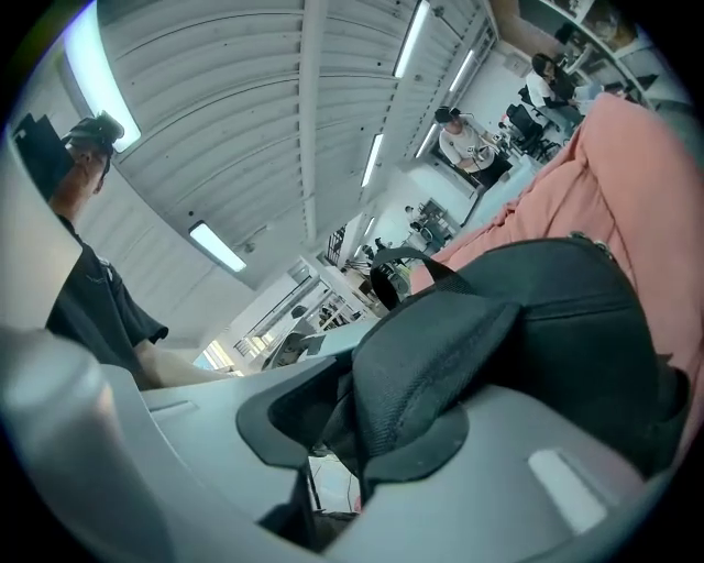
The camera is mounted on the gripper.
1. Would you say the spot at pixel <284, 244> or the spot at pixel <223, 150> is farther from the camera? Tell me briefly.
That would be the spot at pixel <284, 244>.
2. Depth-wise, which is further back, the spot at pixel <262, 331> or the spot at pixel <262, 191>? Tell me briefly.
The spot at pixel <262, 331> is deeper.
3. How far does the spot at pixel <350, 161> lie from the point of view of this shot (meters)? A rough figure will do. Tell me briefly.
Close to 3.1 meters.
